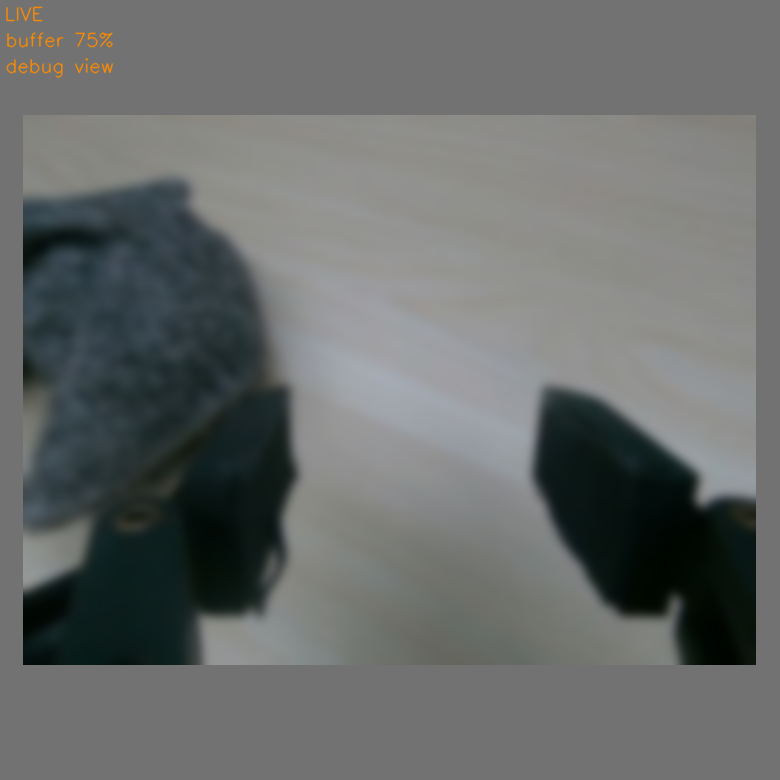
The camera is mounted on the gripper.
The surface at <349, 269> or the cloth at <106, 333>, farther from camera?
The surface at <349, 269>
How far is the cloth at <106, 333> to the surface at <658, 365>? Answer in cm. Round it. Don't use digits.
Nineteen centimetres
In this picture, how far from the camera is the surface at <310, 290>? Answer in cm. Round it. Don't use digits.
Twenty-two centimetres
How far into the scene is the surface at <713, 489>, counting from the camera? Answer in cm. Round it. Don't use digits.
Sixteen centimetres
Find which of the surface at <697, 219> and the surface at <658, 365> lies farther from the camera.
The surface at <697, 219>
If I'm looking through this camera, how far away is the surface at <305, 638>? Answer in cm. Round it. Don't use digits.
Fourteen centimetres
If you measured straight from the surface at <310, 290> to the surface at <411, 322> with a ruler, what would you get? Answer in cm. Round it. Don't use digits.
Five centimetres
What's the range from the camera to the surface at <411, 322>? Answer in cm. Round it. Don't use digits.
Twenty-one centimetres
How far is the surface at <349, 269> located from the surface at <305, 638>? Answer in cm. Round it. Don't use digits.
Fifteen centimetres
